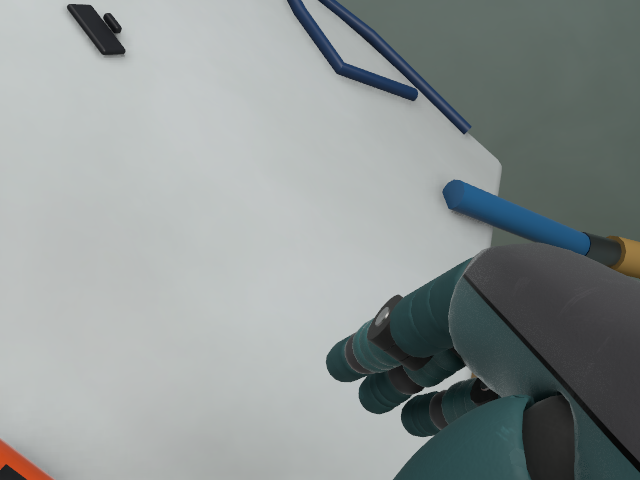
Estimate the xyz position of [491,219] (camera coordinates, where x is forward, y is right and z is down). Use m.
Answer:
(0.591, 0.170, -0.020)

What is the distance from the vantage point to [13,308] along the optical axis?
266mm

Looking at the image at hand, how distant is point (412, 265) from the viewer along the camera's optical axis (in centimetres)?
47.7

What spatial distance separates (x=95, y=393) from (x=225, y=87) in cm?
27.8

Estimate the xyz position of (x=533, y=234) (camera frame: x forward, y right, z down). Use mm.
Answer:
(626, 225, -6)

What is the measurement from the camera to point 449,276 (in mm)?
141

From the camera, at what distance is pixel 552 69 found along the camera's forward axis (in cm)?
165.1

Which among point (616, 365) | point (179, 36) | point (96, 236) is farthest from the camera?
point (179, 36)

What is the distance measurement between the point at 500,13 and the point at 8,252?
5.267 ft

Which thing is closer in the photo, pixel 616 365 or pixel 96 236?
pixel 616 365

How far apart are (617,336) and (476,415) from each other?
0.02 m

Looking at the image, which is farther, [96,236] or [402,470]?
[96,236]

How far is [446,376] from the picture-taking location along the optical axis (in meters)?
0.19

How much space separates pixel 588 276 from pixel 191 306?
25.6 cm

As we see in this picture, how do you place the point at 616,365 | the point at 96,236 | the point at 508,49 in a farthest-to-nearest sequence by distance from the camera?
the point at 508,49 → the point at 96,236 → the point at 616,365

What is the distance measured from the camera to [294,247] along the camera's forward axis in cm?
40.4

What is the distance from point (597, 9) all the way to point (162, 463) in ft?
5.42

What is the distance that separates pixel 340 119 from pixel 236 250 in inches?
8.87

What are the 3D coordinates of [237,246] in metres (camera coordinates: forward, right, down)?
(0.373, -0.052, 0.004)

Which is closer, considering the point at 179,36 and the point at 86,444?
the point at 86,444

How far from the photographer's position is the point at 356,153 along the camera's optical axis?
52.9 centimetres

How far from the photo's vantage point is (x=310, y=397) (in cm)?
33.7

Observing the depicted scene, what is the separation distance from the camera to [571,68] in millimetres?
1635
